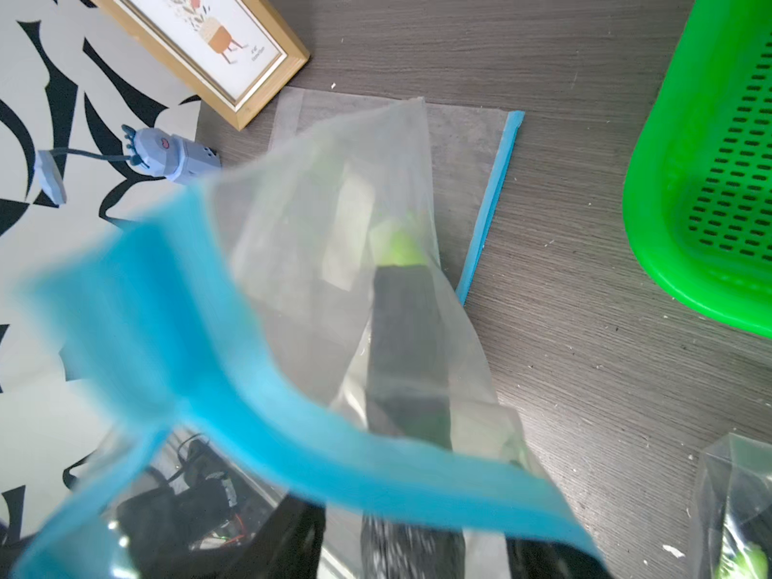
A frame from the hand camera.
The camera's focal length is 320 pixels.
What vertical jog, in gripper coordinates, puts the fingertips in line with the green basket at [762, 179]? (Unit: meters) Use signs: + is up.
0.054
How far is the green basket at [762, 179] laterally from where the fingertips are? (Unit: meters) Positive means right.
0.230
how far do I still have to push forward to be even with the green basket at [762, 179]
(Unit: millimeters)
166
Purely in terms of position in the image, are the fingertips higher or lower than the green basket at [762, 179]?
lower
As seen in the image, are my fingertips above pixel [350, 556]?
yes
